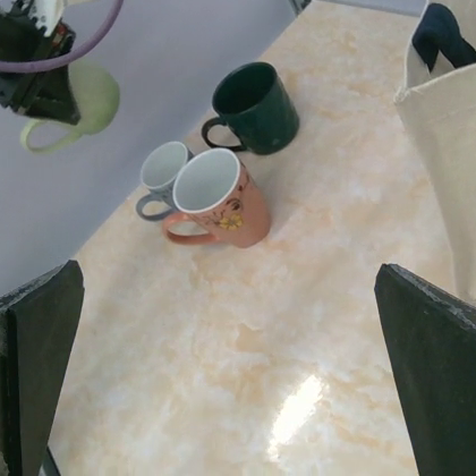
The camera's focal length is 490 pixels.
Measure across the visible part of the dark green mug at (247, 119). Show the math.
Real size: about 11.0 cm
Edges: (226, 77), (264, 154)
Size in the image = sqrt((264 - 226)^2 + (154 - 77)^2) = 86 px
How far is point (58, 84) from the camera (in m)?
0.493
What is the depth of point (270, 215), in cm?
57.1
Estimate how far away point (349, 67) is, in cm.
65.8
